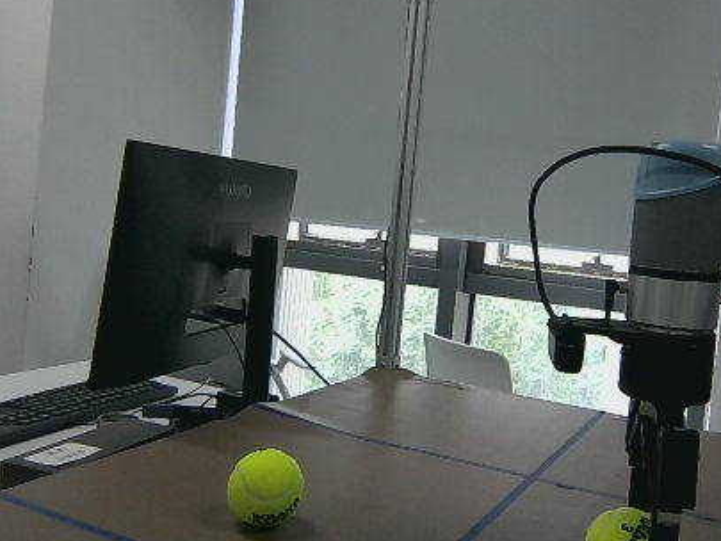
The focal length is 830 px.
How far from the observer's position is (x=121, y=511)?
779 mm

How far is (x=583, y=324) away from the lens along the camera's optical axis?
66.3 cm

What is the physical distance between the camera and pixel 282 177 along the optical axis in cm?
146.2

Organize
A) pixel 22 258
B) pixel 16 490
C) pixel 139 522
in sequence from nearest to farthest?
pixel 139 522 < pixel 16 490 < pixel 22 258

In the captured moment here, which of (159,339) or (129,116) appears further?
(129,116)

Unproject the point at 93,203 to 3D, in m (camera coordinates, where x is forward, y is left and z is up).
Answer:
(2.510, 0.787, 0.199)

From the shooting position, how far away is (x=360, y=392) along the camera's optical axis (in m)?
1.284

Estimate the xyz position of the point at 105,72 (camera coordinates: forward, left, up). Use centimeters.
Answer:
(249.3, 75.2, 59.0)

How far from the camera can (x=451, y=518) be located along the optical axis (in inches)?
32.08

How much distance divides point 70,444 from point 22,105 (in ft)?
5.078

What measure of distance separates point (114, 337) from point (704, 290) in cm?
72.8

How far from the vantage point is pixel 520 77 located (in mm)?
2622

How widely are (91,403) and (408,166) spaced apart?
2.194 ft

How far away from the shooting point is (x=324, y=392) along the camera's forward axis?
1.266 m

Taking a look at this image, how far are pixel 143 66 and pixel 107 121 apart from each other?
23.1 cm

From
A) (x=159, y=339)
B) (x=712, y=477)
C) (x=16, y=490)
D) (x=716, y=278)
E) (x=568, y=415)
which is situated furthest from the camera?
(x=568, y=415)

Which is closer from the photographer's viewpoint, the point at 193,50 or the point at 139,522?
the point at 139,522

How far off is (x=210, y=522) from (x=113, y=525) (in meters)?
0.083

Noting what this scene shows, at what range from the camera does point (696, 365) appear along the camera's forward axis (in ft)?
2.057

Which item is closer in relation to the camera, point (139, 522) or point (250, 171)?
point (139, 522)

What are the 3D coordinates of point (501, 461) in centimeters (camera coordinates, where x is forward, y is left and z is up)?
(100.2, -17.1, -23.2)

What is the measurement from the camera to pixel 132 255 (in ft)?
3.529

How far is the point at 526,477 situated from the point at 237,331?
58.4cm
